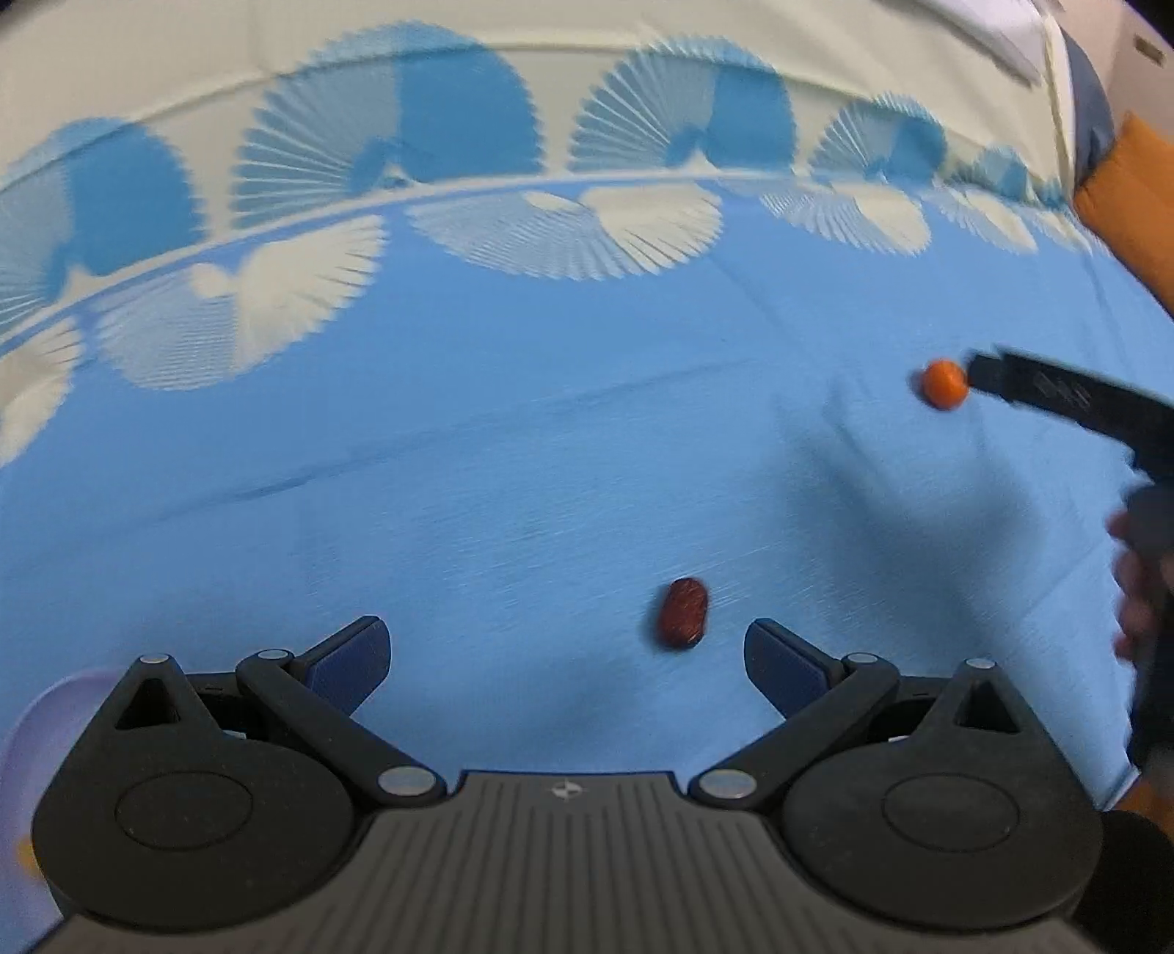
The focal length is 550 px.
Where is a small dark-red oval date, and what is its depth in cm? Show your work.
Pixel: (683, 604)
Edges: (677, 648), (688, 577)
Size in the image = sqrt((688 - 677)**2 + (648 - 577)**2) = 72 px
Real size ~ 3.1 cm
Distance from the camera = focal length * real size / size in the image = 550 * 3.1 / 72 = 23.7 cm
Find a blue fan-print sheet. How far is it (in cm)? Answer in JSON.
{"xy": [514, 478], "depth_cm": 27.4}
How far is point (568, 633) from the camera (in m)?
0.229
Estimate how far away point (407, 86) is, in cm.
34.4
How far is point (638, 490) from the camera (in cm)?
27.2
